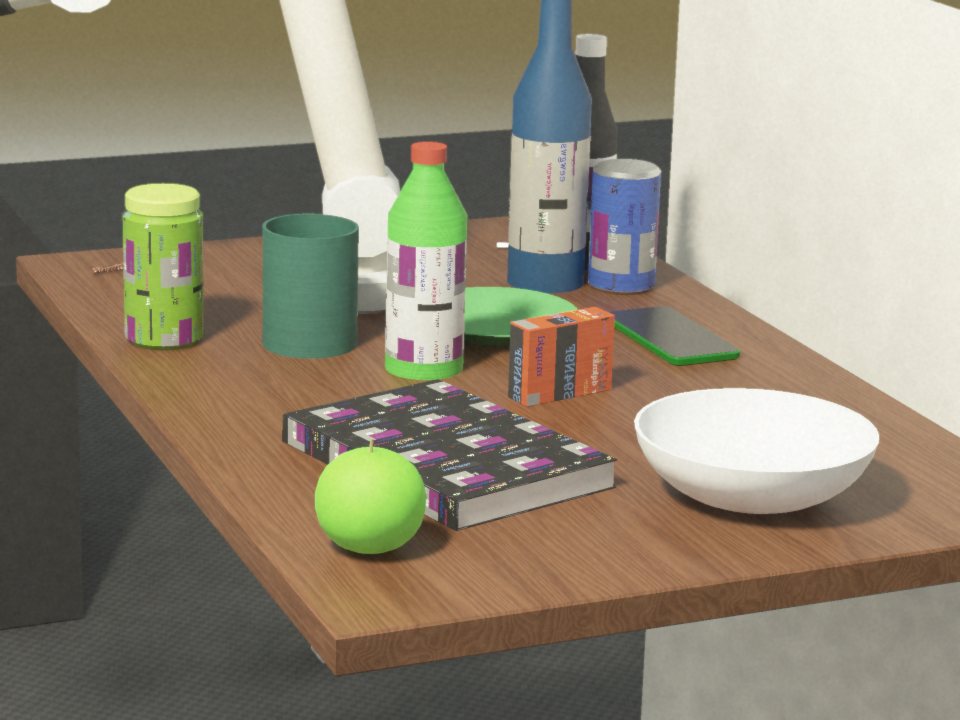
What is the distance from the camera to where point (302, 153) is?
22.331 feet

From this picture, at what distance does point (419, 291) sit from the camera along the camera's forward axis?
2.153m

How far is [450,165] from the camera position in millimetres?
6726

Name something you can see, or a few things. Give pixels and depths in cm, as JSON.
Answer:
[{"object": "box", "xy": [560, 356], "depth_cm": 212.3}, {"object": "can", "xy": [624, 226], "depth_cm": 241.0}]

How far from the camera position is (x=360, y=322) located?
91.69 inches

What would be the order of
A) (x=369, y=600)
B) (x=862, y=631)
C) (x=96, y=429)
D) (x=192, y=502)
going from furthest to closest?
(x=96, y=429), (x=192, y=502), (x=862, y=631), (x=369, y=600)

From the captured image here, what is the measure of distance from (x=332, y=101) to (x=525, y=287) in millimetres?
280

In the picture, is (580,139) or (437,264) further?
(580,139)

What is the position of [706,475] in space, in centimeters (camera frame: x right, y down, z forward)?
(16.8, 8.5, 185.1)

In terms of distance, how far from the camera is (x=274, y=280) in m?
2.214

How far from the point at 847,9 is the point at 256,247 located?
642mm

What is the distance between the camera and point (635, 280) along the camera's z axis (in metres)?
2.429

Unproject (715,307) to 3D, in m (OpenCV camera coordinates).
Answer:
(0.226, -0.050, 2.406)

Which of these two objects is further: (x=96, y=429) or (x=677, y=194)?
(x=96, y=429)

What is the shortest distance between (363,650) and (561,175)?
82.4 centimetres

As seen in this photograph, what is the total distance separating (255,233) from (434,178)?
3923 millimetres

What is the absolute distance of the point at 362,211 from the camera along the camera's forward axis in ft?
7.637

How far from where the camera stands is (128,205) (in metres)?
2.205
